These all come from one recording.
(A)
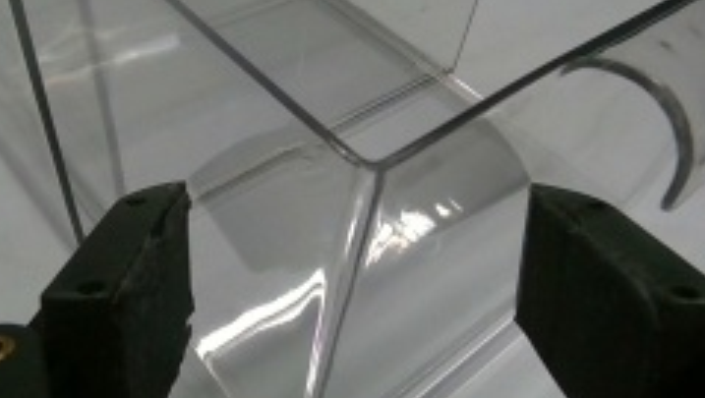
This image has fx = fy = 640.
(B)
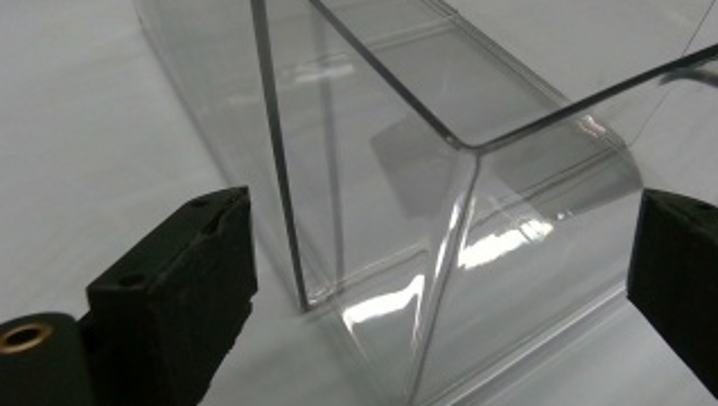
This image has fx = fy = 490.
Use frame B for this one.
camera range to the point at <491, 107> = 22.0 cm
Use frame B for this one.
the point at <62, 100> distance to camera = 21.7 cm
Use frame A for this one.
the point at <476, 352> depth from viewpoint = 17.3 cm
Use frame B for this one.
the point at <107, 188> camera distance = 18.6 cm
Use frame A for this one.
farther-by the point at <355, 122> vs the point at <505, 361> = 5.5 cm
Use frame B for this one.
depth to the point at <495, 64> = 24.1 cm
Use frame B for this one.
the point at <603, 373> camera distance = 14.3 cm
